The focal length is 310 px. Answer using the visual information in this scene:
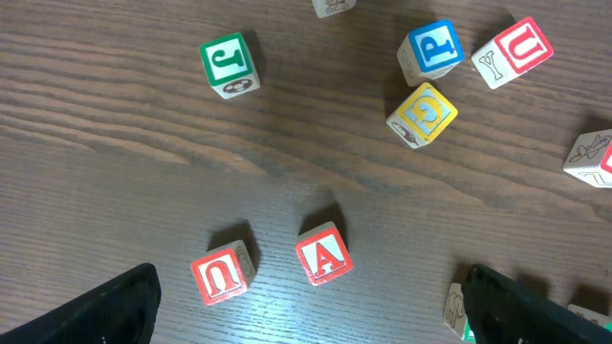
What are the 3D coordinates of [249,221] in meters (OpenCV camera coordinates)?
(-0.044, 0.036, 0.230)

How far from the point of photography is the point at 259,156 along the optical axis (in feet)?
0.760

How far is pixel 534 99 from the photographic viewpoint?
0.229 meters

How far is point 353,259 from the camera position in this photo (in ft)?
0.748

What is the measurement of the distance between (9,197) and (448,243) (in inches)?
13.08

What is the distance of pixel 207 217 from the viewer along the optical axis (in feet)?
0.757

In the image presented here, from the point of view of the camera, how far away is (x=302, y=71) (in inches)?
9.18

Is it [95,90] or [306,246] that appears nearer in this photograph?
[306,246]

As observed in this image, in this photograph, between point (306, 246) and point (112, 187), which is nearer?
point (306, 246)

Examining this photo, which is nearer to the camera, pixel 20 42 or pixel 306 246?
pixel 306 246

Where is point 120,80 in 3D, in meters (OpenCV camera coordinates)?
(-0.143, -0.070, 0.235)

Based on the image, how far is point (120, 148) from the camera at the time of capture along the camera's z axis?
0.766 feet

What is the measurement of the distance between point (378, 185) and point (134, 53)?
0.211 meters

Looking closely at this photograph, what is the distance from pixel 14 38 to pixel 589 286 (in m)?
0.470

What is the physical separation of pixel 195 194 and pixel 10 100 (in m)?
0.161

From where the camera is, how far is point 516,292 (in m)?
0.075

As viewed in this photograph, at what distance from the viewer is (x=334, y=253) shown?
0.198 metres

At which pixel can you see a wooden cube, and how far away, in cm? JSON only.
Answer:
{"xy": [321, 257], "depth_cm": 19.8}
